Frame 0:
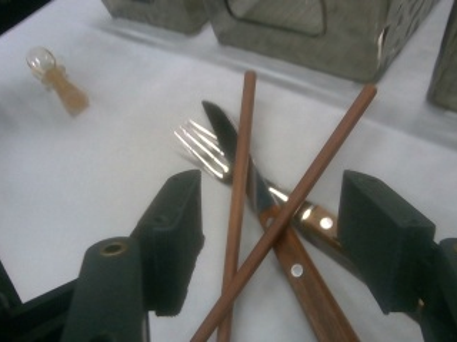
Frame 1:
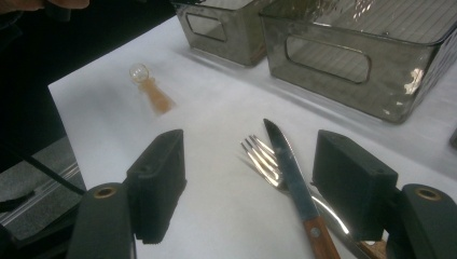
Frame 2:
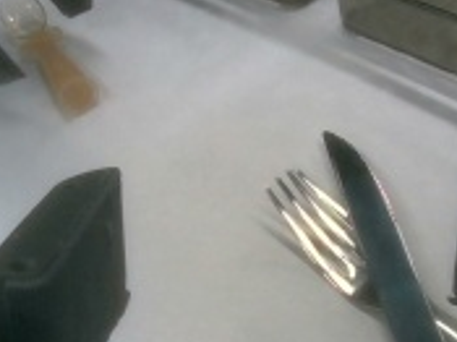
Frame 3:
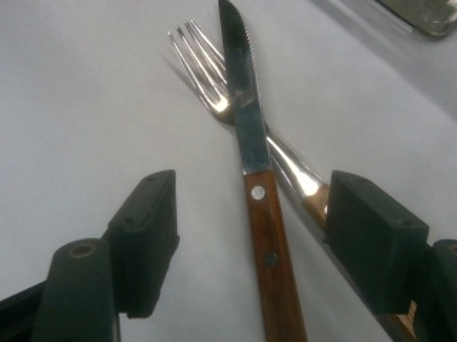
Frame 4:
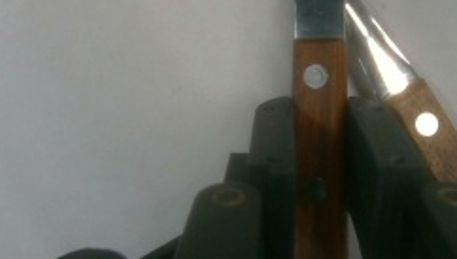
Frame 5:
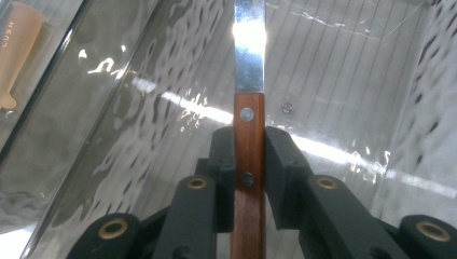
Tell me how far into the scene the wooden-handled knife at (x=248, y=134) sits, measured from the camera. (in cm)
8.7 centimeters.
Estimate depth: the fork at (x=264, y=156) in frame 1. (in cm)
21.2 centimeters.
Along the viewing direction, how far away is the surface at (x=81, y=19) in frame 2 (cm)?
35.5 centimeters.
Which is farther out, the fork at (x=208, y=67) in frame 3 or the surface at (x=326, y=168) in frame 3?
The fork at (x=208, y=67) in frame 3.
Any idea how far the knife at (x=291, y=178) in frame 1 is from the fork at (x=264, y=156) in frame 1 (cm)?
3.6 centimeters.
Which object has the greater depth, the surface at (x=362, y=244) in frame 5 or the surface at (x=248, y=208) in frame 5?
The surface at (x=248, y=208) in frame 5.
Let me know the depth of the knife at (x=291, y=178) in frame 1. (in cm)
18.3 centimeters.
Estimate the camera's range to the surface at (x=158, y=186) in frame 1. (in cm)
7.0 centimeters.
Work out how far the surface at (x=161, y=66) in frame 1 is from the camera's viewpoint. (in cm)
37.3 centimeters.
